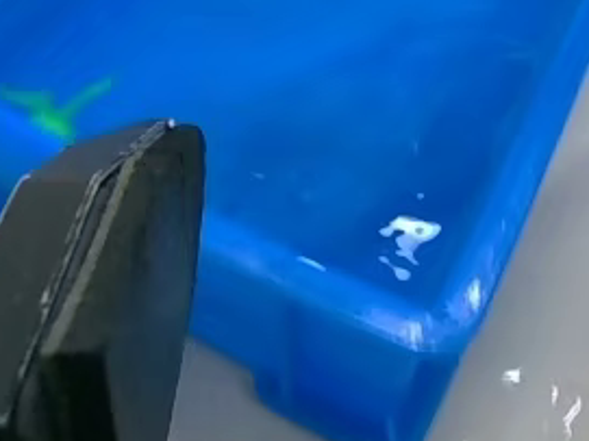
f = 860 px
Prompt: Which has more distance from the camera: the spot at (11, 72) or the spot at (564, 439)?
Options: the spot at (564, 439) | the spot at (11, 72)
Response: the spot at (11, 72)

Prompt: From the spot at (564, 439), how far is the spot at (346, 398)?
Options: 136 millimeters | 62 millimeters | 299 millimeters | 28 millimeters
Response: 62 millimeters

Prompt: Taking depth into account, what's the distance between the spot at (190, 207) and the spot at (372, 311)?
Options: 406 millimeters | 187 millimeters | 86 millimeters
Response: 86 millimeters

